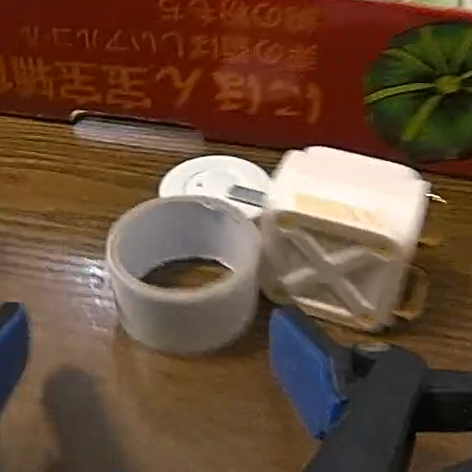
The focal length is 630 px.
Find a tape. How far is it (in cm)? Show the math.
Location: (178, 228)
Edge pixels: (177, 354), (186, 197)
Span in the image = sqrt((186 - 177)^2 + (354 - 197)^2) = 157 px
Real span: about 4.7 cm
Distance = focal length * real span / span in the image = 630 * 4.7 / 157 = 18.9 cm
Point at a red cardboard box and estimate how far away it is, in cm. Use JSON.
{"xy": [430, 88], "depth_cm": 20.8}
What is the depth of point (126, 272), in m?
0.167
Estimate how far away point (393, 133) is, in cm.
22.6
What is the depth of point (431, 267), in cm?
19.2
